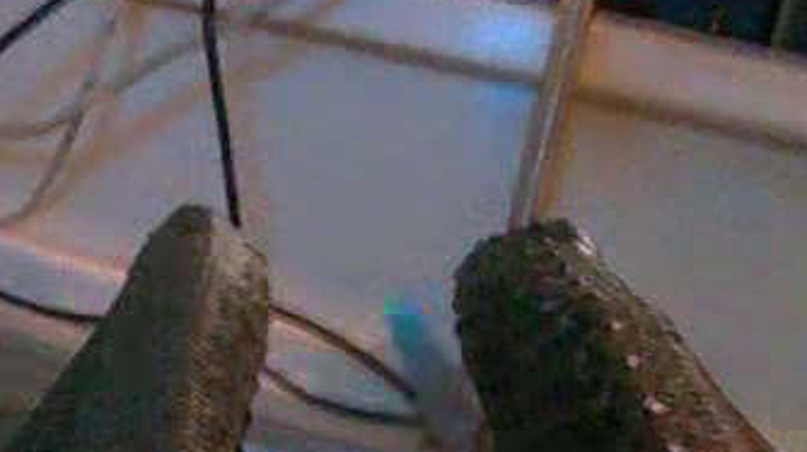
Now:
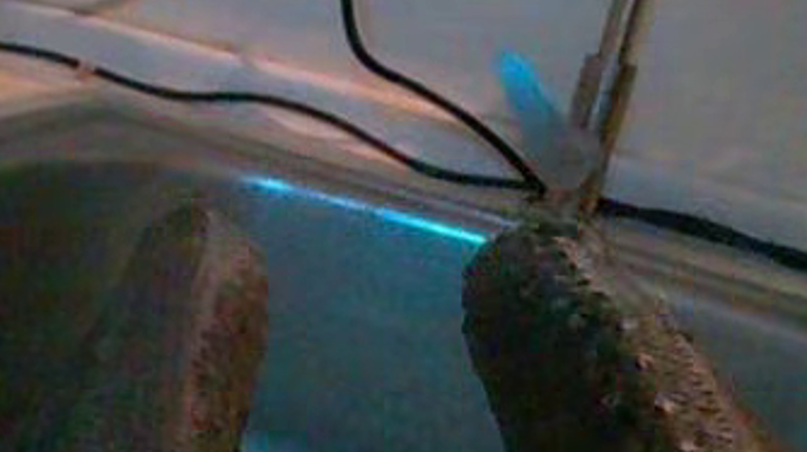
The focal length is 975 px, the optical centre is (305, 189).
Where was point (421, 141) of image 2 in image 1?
[313, 372]
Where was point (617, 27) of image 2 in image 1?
hidden
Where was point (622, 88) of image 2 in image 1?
hidden
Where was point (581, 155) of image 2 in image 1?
[470, 405]
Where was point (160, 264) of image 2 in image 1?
on the gripper
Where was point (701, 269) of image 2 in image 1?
out of view
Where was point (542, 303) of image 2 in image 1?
on the gripper
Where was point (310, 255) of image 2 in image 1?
out of view
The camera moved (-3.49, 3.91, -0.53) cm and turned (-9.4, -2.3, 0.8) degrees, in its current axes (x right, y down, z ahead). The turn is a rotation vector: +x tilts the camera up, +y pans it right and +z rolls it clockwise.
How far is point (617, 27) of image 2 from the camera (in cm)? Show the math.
In image 1: hidden, so can't triangulate
Depth ≈ 46.5 cm
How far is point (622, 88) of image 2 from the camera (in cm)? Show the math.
In image 1: hidden, so can't triangulate
Depth ≈ 47.0 cm
